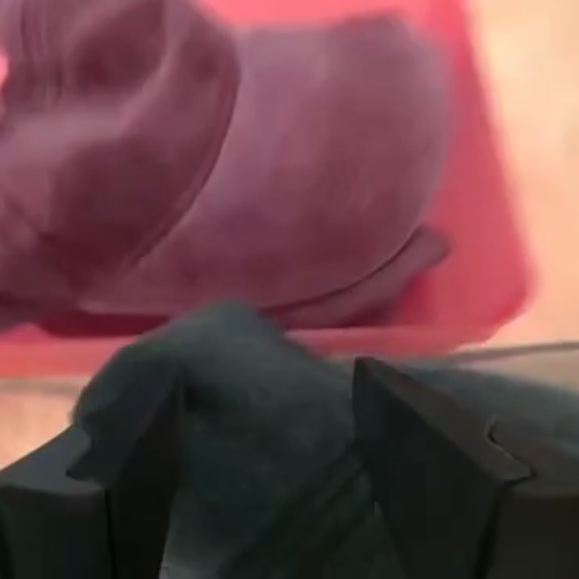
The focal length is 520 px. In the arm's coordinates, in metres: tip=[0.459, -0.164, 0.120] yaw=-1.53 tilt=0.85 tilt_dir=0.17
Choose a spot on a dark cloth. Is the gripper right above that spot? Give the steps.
Dark cloth: at (253, 427)
Spot straight below the gripper: (273, 384)
Error right in the picture ≈ -0.004 m
Error up in the picture ≈ -0.008 m
Picture right, in the arm's axes = (cos(yaw), sin(yaw)) = (cos(-1.53), sin(-1.53)) = (0.041, -0.999)
Picture up, in the arm's axes = (-sin(yaw), cos(yaw)) = (0.999, 0.041)
Move = error right × picture right + error up × picture up = -0.004 × (0.041, -0.999) + (-0.008) × (0.999, 0.041) = (-0.008, 0.004) m
New position = tip + move = (0.459, -0.164) + (-0.008, 0.004) = (0.451, -0.160) m
Length of the move = √((-0.008)² + 0.004²) = 0.009 m
Lined up (within 0.02 m)? 0.009 < 0.02, so yes
